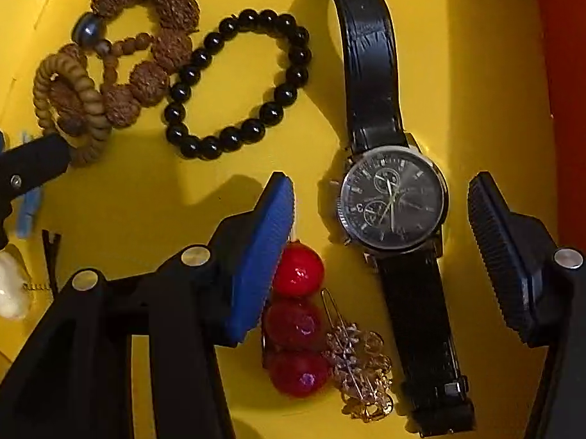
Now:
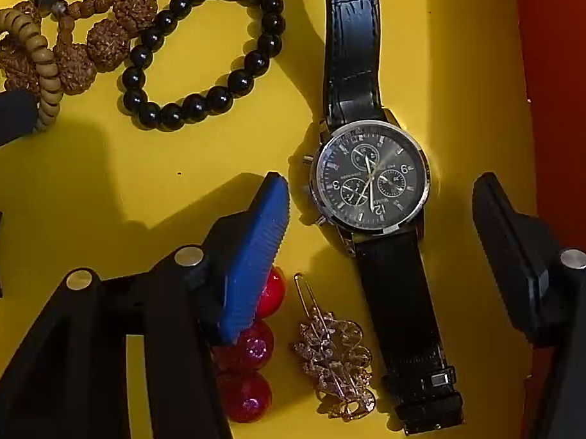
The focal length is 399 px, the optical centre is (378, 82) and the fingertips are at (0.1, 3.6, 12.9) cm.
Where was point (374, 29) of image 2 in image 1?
[390, 59]
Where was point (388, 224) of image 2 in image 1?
[408, 243]
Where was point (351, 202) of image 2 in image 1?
[373, 223]
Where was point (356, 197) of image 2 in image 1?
[378, 218]
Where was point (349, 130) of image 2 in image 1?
[371, 156]
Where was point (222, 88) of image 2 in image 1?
[254, 119]
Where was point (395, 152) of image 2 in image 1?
[415, 174]
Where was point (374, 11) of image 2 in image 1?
[389, 42]
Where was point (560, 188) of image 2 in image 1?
[577, 204]
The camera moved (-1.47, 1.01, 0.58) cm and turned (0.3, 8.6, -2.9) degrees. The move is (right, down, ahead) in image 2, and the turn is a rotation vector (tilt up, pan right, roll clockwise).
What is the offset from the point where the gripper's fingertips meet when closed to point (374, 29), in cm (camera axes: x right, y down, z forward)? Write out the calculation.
Same point in image 1: (390, 59)
Lens distortion: small
Corrected for the turn = (390, 59) rotated by (-0.3, -8.6, 2.9) degrees = (331, 60)
Shift in x = 331 - 374 = -43 px
Pixels from centre = 331 - 378 = -47 px
Depth = (focal length * move right - pixels from centre * move ahead) / shift = (399 * (-1.47) - (-47) * 0.58) / (-43) = (-586.53 - (-27.26)) / (-43) = -559.27 / (-43) = 13.0 cm
Right of the camera = (x - centre x) * depth / focal length = (374 - 378) * 13.0 / 399 = -0.1 cm
Down from the camera = (y - centre y) * depth / focal length = (29 - 82) * 13.0 / 399 = -1.7 cm
Offset = (right, down, depth) - fingertips = (-0.1, -1.7, 13.0) - (0.1, 3.6, 12.9) = (-0.2, -5.3, 0.1) cm
Is that point where the fingertips would close? no
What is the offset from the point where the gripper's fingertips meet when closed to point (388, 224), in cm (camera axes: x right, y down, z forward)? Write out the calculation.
Same point in image 1: (408, 243)
Lens distortion: small
Corrected for the turn = (408, 243) rotated by (-0.3, -8.6, 2.9) degrees = (340, 245)
Shift in x = 340 - 388 = -48 px
Pixels from centre = 340 - 378 = -38 px
Depth = (focal length * move right - pixels from centre * move ahead) / shift = (399 * (-1.47) - (-38) * 0.58) / (-48) = (-586.53 - (-22.04)) / (-48) = -564.49 / (-48) = 11.8 cm
Right of the camera ≈ 0.3 cm
Down from the camera ≈ 4.4 cm
Offset = (right, down, depth) - fingertips = (0.3, 4.4, 11.8) - (0.1, 3.6, 12.9) = (0.2, 0.8, -1.1) cm
Is that point where the fingertips would close? yes
